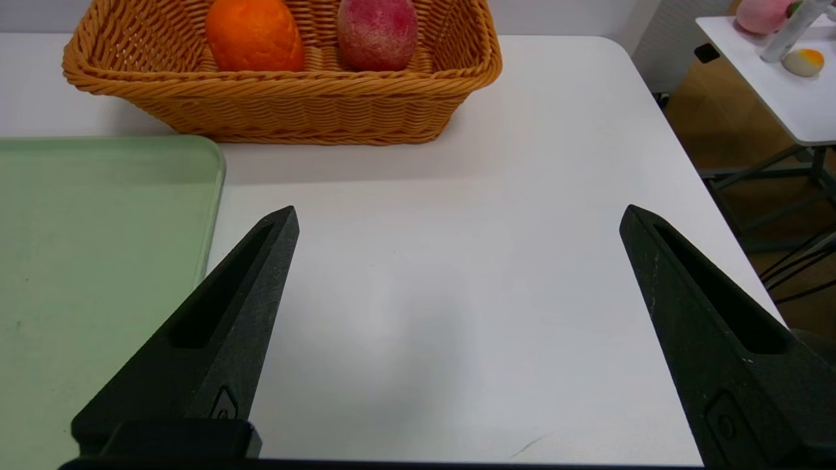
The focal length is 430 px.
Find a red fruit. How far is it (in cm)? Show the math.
Pixel: (375, 21)
Edge pixels: (337, 35), (417, 35)
Apparent size = 417 - 337 = 80 px
Physical size ≈ 6.9 cm
Distance from the camera = focal length · physical size / apparent size = 430 · 6.9 / 80 = 37.1 cm
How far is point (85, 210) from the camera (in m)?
0.310
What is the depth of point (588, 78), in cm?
45.1
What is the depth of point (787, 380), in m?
0.072
